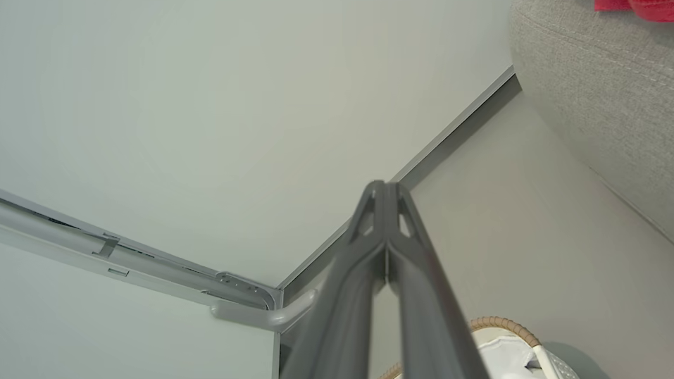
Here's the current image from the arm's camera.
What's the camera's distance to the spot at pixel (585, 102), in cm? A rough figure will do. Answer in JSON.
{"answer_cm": 24}
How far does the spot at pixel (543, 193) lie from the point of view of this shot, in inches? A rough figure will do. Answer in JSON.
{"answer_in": 22}
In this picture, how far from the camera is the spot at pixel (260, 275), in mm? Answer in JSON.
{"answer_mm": 962}
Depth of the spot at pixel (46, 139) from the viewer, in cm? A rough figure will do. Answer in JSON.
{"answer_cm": 66}
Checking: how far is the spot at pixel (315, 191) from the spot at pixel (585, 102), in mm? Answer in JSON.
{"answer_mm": 610}
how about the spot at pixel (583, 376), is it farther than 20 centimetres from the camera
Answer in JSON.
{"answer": true}
